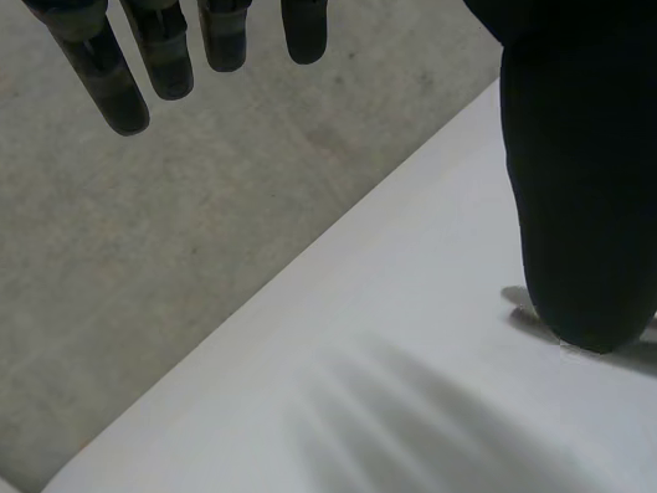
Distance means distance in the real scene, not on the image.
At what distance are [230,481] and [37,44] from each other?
1.735 ft

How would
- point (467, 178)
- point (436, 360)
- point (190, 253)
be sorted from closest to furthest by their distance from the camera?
point (436, 360), point (467, 178), point (190, 253)

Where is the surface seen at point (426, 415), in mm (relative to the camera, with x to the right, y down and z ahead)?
(57, 98, 281)

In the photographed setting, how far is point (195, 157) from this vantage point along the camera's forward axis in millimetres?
632

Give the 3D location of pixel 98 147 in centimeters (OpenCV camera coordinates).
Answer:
(-28.2, -12.2, 59.2)

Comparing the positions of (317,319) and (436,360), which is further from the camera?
(317,319)

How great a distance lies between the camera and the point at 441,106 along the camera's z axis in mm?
744

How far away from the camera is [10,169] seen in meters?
0.563

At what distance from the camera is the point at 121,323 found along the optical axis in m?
0.622

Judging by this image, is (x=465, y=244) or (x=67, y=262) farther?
(x=67, y=262)

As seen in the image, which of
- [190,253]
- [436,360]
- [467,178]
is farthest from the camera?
[190,253]

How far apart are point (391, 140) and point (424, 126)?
5.9cm

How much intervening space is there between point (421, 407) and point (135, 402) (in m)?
0.471

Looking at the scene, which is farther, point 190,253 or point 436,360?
point 190,253

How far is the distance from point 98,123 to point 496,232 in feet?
1.573

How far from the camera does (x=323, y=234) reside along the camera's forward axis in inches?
27.50

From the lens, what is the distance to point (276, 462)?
0.338m

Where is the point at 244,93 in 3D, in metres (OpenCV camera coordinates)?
(-0.112, -0.202, 0.645)

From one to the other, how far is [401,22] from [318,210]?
30.0 centimetres

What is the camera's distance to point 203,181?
63.8cm

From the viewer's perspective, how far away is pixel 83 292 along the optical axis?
60.3 centimetres

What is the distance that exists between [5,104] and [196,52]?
23.0 cm

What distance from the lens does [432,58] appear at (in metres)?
0.731
